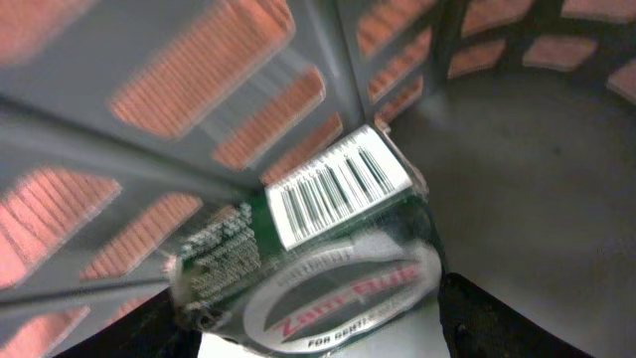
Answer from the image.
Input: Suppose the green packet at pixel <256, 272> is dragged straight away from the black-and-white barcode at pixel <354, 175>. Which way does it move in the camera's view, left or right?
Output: left
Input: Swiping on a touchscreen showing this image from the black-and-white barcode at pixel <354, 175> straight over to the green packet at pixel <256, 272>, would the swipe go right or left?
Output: left
